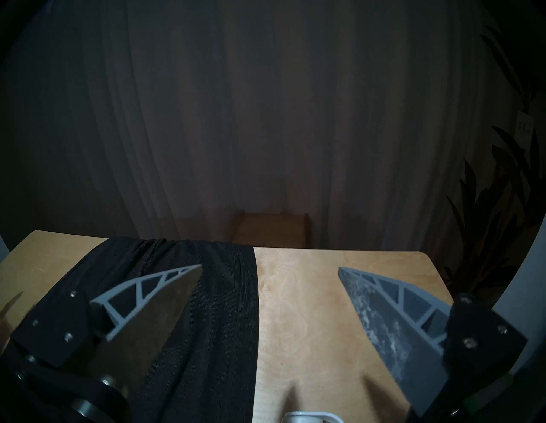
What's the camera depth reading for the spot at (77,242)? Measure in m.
0.488
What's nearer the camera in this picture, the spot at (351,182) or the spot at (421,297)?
spot at (421,297)
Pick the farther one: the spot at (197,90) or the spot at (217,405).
spot at (197,90)
